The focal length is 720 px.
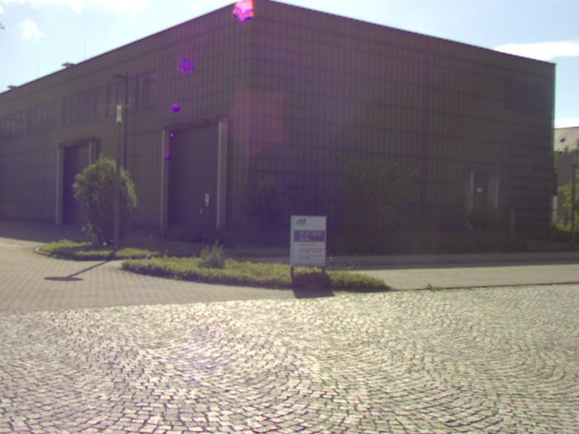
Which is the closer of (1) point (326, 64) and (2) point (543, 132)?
(1) point (326, 64)

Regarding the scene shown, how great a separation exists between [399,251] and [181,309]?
16787mm

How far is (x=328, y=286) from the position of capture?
14.2 meters

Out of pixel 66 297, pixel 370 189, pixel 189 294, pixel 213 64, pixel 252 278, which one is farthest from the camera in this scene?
pixel 213 64

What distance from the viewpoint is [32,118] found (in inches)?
1961

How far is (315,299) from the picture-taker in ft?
43.9

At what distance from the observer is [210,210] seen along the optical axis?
110ft

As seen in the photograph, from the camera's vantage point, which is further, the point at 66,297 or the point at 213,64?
the point at 213,64

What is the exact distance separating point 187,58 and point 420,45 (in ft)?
39.2

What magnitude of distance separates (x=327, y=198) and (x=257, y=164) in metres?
4.32

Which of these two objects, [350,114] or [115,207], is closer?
[115,207]

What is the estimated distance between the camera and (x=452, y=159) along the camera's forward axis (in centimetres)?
4014

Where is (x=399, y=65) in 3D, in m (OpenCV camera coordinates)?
(5.31, -7.34, 37.44)

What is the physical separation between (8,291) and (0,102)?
48.2 m

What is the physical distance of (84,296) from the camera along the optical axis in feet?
38.7

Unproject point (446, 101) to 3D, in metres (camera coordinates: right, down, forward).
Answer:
(7.98, -5.89, 39.87)

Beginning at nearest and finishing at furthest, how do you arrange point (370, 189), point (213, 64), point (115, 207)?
point (115, 207) < point (370, 189) < point (213, 64)

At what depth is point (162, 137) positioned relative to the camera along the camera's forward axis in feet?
117

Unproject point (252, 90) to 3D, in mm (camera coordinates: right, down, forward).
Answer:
(-1650, -5315, 31220)

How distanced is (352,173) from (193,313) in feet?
60.8

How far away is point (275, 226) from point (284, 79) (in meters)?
9.28

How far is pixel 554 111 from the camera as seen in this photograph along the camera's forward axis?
46180 mm

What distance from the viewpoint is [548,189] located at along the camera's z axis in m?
46.1
